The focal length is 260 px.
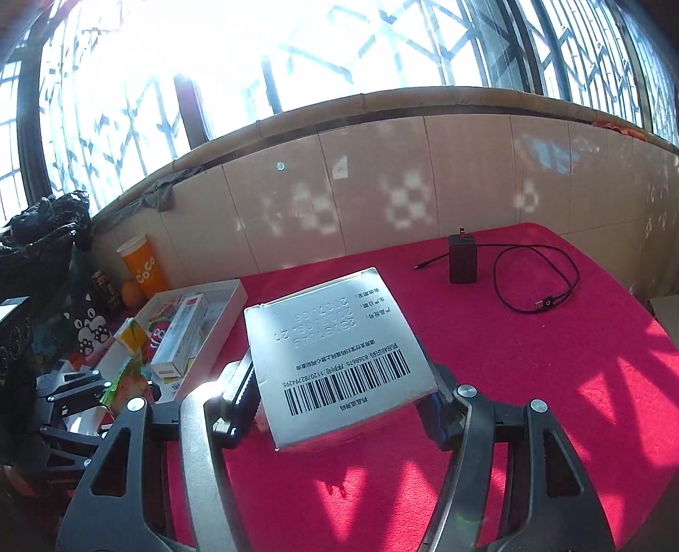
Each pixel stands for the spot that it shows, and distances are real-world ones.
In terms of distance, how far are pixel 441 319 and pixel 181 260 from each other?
22.57 inches

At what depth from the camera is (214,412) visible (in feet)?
0.220

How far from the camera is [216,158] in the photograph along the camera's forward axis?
0.466 m

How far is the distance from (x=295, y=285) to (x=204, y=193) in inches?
10.84

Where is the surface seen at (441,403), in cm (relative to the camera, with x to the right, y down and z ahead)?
(3.1, 3.7, 6.6)

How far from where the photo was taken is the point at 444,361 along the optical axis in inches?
10.16

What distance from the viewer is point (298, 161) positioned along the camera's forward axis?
1.467ft

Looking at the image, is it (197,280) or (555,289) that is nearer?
(555,289)

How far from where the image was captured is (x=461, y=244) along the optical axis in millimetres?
335

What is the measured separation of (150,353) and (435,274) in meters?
0.489

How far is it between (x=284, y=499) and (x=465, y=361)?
0.754 ft

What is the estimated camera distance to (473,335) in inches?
10.83

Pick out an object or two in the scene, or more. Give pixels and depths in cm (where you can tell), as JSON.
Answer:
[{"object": "black charger", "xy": [463, 263], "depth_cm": 34.6}, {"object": "orange cup", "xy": [144, 268], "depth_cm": 50.0}, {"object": "red table", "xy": [552, 382]}]

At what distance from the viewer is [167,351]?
0.294 metres

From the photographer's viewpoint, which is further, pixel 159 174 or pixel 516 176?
pixel 159 174

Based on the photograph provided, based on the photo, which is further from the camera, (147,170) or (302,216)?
(147,170)

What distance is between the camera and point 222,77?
484mm

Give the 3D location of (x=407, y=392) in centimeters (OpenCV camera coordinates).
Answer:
(2.0, 3.2, 6.7)
